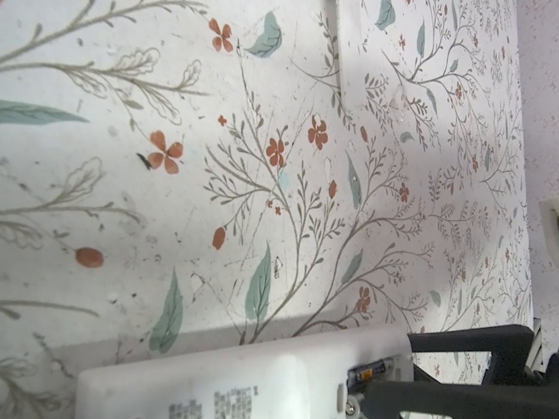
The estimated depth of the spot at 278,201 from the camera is 16.6 cm.
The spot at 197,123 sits 13.6 cm from the camera.
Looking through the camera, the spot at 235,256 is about 14.5 cm away.
